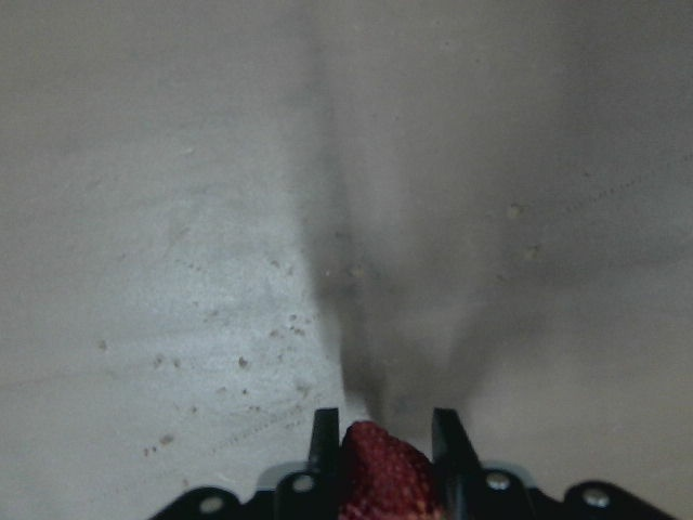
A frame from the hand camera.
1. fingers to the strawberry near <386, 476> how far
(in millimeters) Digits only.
25
